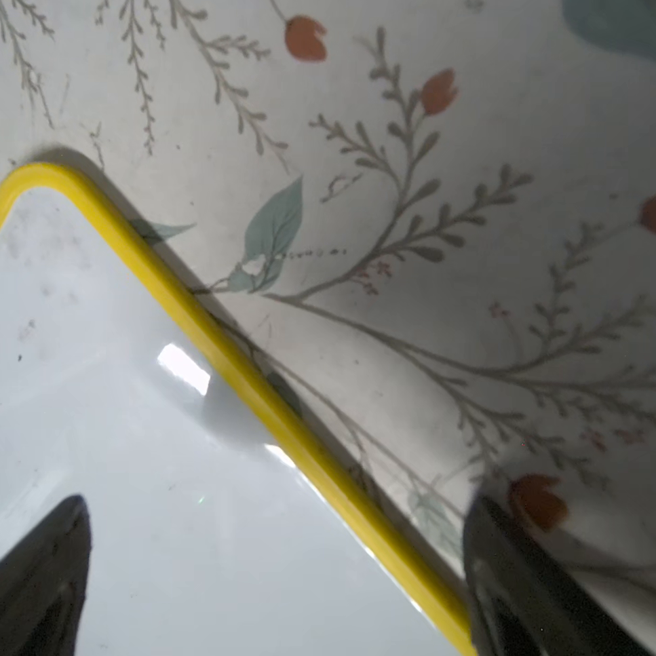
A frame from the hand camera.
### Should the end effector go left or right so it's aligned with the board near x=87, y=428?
left

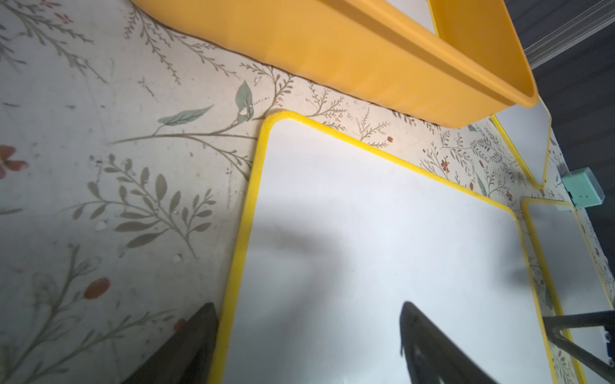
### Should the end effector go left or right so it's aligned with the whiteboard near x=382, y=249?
right

